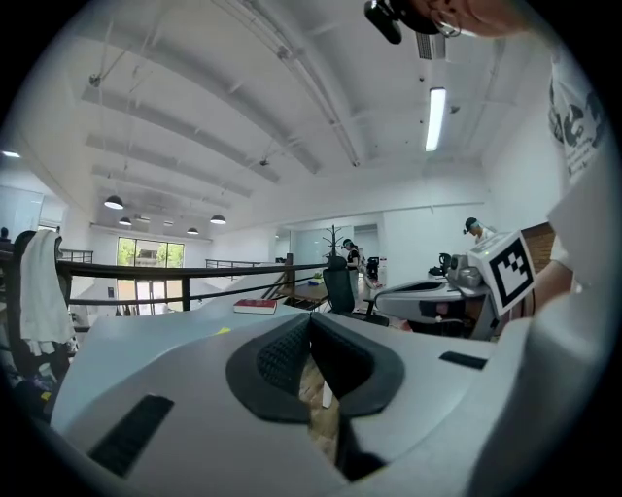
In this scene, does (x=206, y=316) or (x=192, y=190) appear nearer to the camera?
(x=206, y=316)

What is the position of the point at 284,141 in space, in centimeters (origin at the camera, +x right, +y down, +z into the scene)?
(-55.1, -219.0, 272.2)

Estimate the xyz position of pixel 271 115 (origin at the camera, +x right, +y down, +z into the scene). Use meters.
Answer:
(-0.704, -2.360, 2.115)

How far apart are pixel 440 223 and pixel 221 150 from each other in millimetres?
5176

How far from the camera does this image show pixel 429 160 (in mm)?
2552

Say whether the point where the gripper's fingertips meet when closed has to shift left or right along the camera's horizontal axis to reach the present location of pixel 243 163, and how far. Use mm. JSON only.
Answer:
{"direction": "left", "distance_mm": 1785}

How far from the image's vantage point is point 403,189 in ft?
9.337

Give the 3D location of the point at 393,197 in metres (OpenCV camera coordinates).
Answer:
(1.869, -1.043, 2.961)

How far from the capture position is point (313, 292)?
1.629 metres

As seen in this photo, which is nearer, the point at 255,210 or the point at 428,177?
the point at 428,177

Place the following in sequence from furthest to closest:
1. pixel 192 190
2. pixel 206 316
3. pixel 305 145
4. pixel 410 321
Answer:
pixel 192 190
pixel 305 145
pixel 206 316
pixel 410 321

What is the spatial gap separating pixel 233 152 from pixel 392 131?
3639mm

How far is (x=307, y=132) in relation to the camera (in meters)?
2.603

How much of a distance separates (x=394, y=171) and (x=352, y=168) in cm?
105.9

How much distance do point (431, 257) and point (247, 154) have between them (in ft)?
16.172

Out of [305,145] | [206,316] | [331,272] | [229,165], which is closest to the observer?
[206,316]

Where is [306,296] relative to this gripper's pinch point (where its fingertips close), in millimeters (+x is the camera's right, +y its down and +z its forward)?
(-45, 493, 1343)

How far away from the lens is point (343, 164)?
364.0 cm

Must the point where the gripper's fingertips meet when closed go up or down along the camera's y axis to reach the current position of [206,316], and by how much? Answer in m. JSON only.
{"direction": "down", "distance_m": 0.394}

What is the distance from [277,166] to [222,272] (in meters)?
3.638

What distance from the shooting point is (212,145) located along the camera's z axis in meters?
2.600

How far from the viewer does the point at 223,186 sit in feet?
13.876

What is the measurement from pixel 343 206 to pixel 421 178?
195.3 cm

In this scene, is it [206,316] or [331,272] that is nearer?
[206,316]

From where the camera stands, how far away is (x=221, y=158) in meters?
3.192

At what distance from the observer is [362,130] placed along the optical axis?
2.349 meters

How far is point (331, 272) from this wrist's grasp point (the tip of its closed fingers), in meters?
1.484
